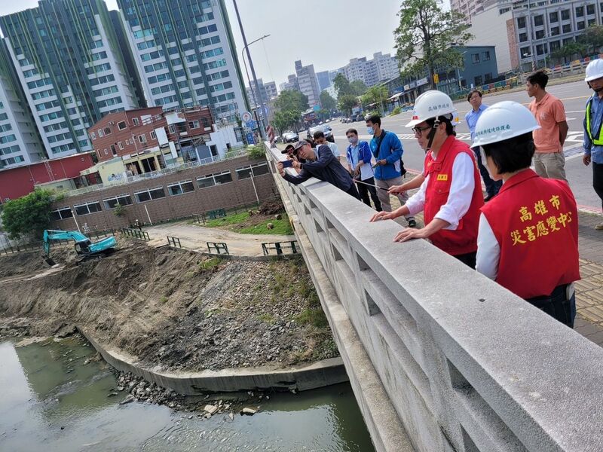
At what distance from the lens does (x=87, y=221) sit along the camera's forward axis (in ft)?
124

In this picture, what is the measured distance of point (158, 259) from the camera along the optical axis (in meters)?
24.6

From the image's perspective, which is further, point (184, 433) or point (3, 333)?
point (3, 333)

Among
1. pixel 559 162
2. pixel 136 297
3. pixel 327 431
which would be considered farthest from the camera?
pixel 136 297

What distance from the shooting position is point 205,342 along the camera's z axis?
12.6 meters

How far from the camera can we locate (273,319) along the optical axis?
1190 cm

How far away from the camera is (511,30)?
178 feet

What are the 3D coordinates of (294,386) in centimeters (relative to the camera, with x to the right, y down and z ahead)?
(-17, 384, 955)

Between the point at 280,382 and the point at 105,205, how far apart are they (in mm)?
33159

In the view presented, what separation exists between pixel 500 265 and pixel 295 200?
7.74 meters

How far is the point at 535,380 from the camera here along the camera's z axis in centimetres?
110

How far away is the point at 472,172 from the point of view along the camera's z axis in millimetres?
2535

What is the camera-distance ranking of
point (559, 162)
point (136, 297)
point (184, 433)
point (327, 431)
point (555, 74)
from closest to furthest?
point (559, 162), point (327, 431), point (184, 433), point (136, 297), point (555, 74)

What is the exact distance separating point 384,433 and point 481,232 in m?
1.79

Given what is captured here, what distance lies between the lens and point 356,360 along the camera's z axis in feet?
12.2

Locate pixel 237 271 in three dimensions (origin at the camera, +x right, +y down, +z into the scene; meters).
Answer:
(-2.62, 1.87, 16.44)

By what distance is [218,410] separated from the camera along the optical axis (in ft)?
34.0

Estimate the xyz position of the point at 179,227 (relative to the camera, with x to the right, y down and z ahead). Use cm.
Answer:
(-958, 15, 3148)

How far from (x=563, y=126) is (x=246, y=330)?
9692 millimetres

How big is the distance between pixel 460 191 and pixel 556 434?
1.74 meters

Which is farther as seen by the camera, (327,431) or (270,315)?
(270,315)

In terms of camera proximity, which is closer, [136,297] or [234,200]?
[136,297]

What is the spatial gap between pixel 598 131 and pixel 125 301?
22.6 m
